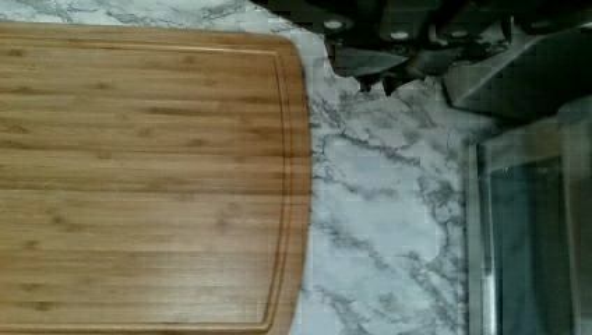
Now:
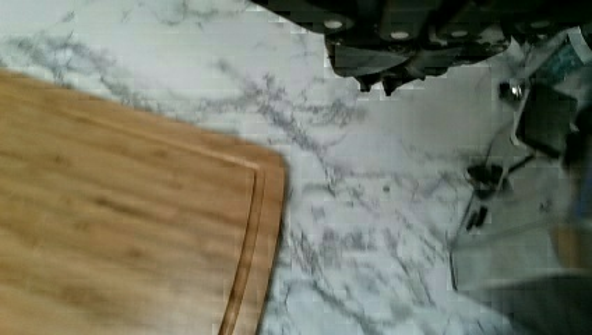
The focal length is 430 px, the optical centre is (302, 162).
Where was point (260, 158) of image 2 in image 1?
[273, 45]
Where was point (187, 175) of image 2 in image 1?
[217, 72]
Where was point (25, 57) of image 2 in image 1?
[28, 9]
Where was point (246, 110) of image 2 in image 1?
[245, 10]
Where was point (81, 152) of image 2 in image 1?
[119, 75]
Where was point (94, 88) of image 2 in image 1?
[104, 21]
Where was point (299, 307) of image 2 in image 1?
[335, 153]
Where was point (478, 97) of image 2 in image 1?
out of view
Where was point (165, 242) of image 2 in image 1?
[218, 129]
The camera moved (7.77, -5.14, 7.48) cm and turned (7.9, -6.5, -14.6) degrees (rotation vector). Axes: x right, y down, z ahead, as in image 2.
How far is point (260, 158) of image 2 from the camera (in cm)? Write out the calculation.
In image 1: (273, 45)
Lens distortion: small
With the camera's turn undone = (273, 45) rotated by (-7.9, 6.5, 14.6) degrees = (344, 109)
Disparity in x = 344 - 260 = 84 px
Pixels from centre = 344 - 302 = 42 px
Depth = (focal length * move right - pixels from centre * move ahead) / disparity = (430 * 7.77 - 42 * 7.48) / 84 = (3341.1 - 314.16) / 84 = 3026.94 / 84 = 36.0 cm
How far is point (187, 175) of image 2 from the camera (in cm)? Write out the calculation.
In image 1: (217, 72)
Lens distortion: small
With the camera's turn undone = (217, 72) rotated by (-7.9, 6.5, 14.6) degrees = (285, 121)
Disparity in x = 285 - 187 = 98 px
Pixels from centre = 285 - 302 = -17 px
Depth = (focal length * move right - pixels from centre * move ahead) / disparity = (430 * 7.77 - (-17) * 7.48) / 98 = (3341.1 - (-127.16)) / 98 = 3468.26 / 98 = 35.4 cm
